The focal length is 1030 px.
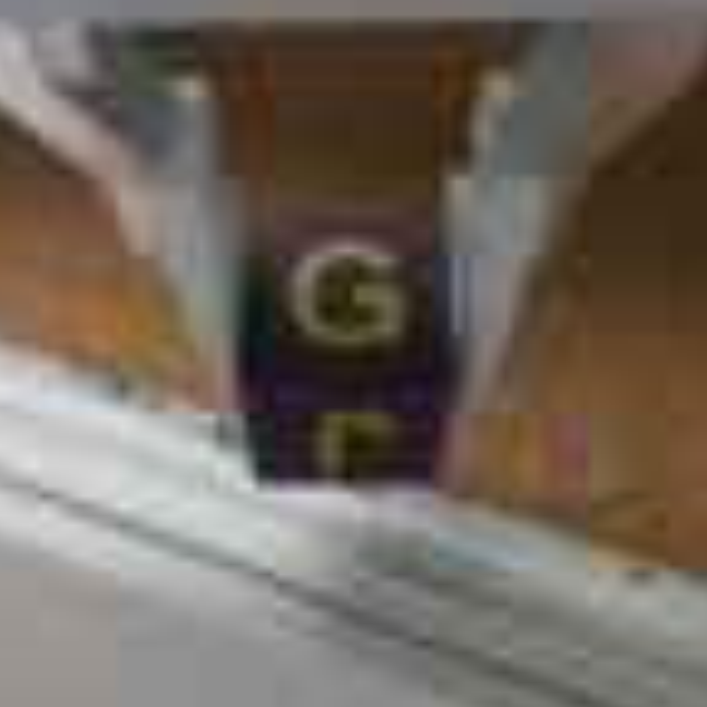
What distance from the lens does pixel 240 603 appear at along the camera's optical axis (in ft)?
0.722

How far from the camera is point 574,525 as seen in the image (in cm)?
22.6

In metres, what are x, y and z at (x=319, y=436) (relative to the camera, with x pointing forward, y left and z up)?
(0.198, 0.007, -0.016)

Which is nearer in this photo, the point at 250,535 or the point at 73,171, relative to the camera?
the point at 250,535

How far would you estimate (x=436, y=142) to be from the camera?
13.88 inches

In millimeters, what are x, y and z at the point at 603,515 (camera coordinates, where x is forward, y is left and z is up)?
(228, -56, -36)

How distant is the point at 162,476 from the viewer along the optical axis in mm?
243

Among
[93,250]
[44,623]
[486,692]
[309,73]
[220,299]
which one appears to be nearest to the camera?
[220,299]

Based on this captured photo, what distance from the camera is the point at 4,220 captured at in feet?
0.993

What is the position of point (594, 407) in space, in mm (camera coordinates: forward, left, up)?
(255, -60, -13)

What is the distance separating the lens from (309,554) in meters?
0.228

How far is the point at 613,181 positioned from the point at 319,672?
20.1 centimetres

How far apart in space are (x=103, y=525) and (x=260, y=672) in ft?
0.156

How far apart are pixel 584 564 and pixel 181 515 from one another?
9.0cm

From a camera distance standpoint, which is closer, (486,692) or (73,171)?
(486,692)

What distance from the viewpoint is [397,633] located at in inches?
8.51

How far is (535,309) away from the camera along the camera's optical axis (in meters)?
0.286

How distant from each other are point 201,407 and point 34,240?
0.085 meters

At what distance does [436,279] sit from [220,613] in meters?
0.088

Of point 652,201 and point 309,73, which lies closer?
point 652,201

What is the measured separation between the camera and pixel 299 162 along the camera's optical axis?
33.6cm

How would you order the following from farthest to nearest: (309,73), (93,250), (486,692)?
(309,73) → (93,250) → (486,692)

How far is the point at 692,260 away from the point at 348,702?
0.171m
